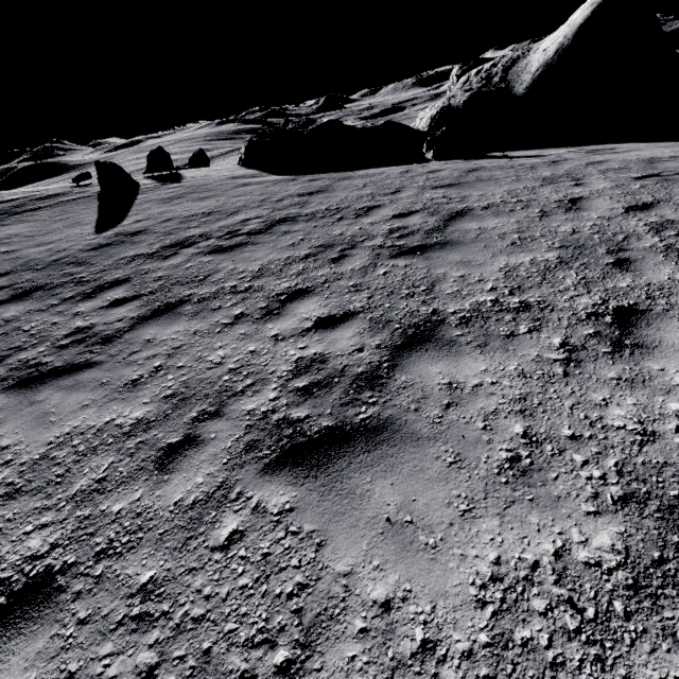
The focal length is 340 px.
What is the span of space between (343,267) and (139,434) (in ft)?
12.5

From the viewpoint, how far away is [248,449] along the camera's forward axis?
3043mm

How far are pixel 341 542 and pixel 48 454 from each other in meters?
3.12

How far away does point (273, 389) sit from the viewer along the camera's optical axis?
3.61 m

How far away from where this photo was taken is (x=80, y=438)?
11.5 feet

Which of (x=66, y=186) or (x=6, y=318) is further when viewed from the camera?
(x=66, y=186)

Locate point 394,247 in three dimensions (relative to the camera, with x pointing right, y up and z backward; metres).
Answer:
(0.98, 1.65, -6.09)

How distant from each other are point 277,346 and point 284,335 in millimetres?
219

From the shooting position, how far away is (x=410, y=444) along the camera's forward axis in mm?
2816

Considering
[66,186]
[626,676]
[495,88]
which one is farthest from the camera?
[66,186]

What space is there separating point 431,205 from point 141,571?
785 cm

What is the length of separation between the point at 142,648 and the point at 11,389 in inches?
161

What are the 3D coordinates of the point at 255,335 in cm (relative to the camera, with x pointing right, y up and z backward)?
(-112, 5, -451)

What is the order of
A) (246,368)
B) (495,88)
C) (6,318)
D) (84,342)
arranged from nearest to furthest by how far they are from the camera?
(246,368) → (84,342) → (6,318) → (495,88)

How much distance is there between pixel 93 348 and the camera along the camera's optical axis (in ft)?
16.1

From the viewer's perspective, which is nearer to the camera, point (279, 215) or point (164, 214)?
point (279, 215)

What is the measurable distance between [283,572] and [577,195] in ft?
26.9

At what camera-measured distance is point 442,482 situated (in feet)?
8.24

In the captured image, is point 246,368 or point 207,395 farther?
point 246,368

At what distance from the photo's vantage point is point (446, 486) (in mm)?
2482

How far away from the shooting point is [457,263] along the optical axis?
17.2 feet

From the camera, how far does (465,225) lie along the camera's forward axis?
6.42 meters

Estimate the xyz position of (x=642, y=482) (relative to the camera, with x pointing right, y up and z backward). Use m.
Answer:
(2.04, -0.96, -2.29)
